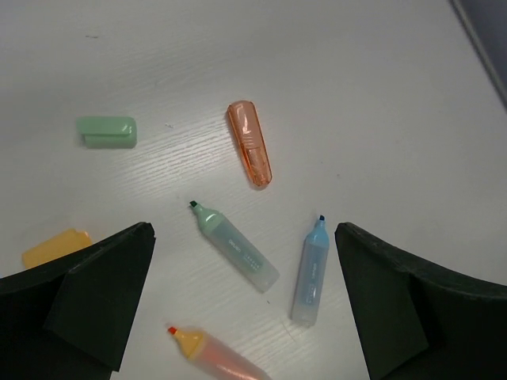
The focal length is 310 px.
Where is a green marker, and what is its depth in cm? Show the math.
Location: (215, 226)
Opposite edges: (191, 202), (272, 284)
Apparent size = √((272 − 191)² + (284 − 202)²) = 115 px
True size ≈ 10.4 cm
Distance from the camera = focal length × true size ÷ apparent size = 310 × 10.4 ÷ 115 = 28.0 cm
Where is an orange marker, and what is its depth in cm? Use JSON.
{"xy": [208, 354], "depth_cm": 25.1}
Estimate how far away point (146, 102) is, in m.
0.28
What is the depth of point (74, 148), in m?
0.26
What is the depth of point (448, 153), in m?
0.38
